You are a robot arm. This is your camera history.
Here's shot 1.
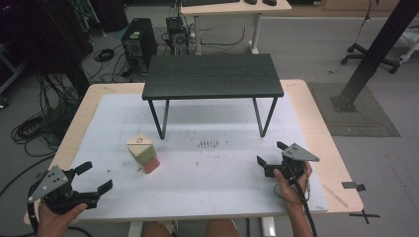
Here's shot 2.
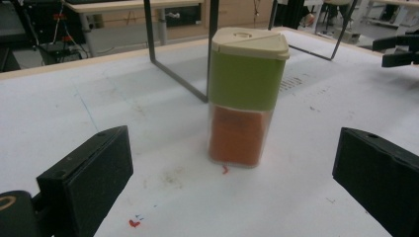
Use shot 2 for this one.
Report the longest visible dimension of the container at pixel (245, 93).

Roughly 5.3 inches

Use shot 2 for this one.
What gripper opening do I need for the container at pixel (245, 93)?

Roughly 2.2 inches

